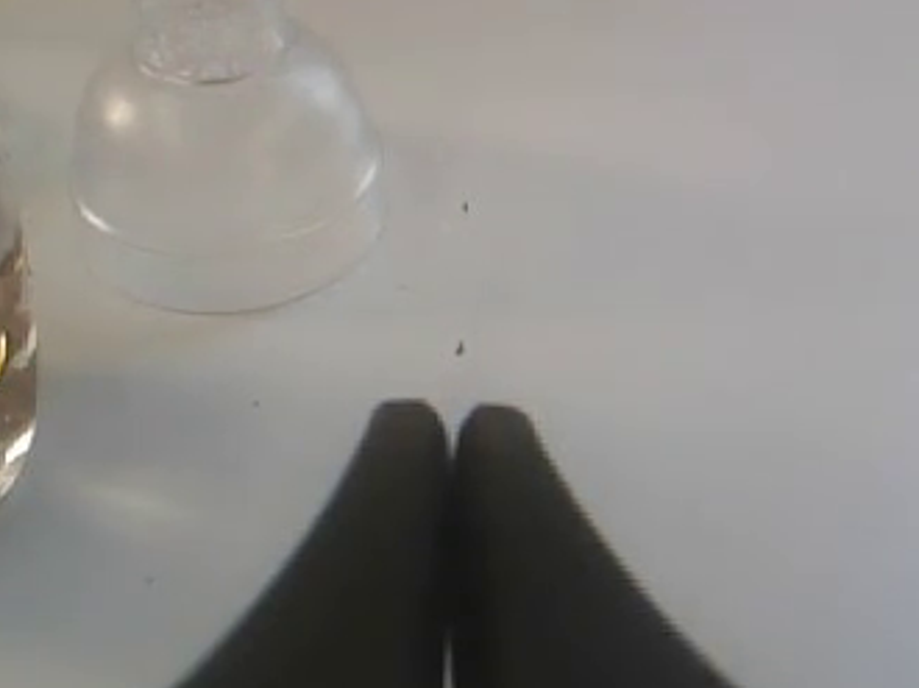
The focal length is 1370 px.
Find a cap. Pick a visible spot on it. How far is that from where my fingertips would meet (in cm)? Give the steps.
Where the fingertips would meet: pixel (450, 568), depth ≈ 12.0 cm
Cap: pixel (229, 137), depth ≈ 34.7 cm
Forward = object depth − fingertip depth = 34.7 − 12.0 = 22.7 cm
Right of the fingertips ≈ -5.3 cm
Down from the fingertips ≈ -4.5 cm
Total distance = √(forward² + right² + down²) = √(22.7² + (-5.3)² + (-4.5)²) = 23.7 cm
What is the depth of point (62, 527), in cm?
31.0
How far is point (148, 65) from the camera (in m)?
0.349
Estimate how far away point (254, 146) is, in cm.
35.0
